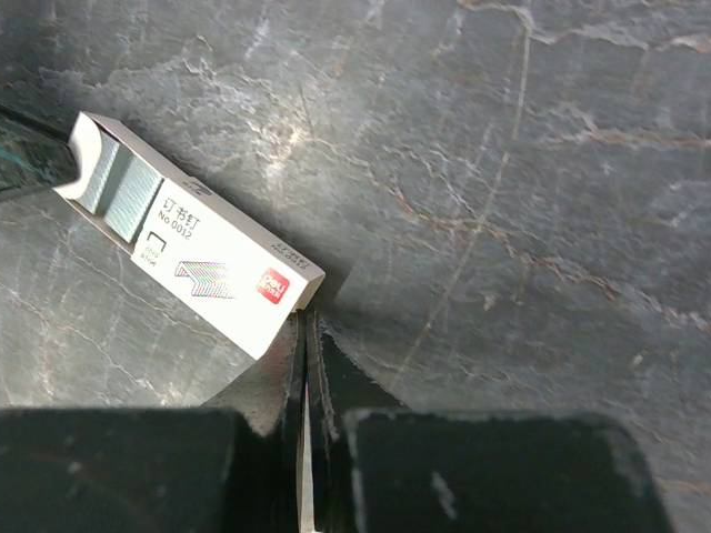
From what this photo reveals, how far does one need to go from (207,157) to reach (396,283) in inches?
2.84

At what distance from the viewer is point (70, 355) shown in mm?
184

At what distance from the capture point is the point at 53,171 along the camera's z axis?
0.474 feet

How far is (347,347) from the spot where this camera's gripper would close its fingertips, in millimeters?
15

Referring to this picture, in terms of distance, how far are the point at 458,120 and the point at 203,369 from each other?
0.385 ft

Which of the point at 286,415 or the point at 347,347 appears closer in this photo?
the point at 286,415

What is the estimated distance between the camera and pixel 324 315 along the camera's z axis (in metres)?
0.152

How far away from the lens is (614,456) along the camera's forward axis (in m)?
0.033

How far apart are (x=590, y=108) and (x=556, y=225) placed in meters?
0.030

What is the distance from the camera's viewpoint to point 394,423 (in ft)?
0.109

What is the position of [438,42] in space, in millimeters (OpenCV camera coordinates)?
(21, -59, 128)

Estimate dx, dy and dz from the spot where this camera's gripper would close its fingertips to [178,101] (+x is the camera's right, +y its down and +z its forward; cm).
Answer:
(-4.2, -7.0, 0.1)

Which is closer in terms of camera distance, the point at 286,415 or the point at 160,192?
the point at 286,415

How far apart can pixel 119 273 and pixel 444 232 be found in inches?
4.59

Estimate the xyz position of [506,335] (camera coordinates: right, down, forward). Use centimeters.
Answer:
(4.2, 2.0, 13.9)

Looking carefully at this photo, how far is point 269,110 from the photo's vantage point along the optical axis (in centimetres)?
14.3

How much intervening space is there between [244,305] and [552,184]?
0.090m

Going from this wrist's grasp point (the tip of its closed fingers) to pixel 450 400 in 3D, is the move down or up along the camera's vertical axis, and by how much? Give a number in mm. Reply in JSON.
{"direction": "down", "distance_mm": 23}

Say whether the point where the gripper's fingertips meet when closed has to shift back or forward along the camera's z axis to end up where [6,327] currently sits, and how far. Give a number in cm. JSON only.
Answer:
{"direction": "forward", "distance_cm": 4.1}

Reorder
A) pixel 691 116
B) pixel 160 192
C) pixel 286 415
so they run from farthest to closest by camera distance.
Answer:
1. pixel 160 192
2. pixel 691 116
3. pixel 286 415

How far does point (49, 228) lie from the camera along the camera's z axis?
0.174m

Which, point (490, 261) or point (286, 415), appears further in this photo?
point (490, 261)

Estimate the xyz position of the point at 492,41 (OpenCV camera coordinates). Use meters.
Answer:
(0.034, -0.057, 0.125)

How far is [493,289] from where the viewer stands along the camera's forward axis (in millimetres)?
137

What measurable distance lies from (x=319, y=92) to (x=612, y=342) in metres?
0.105

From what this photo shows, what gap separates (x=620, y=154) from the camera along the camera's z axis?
0.124 metres

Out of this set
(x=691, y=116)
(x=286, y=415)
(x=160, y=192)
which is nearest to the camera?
(x=286, y=415)
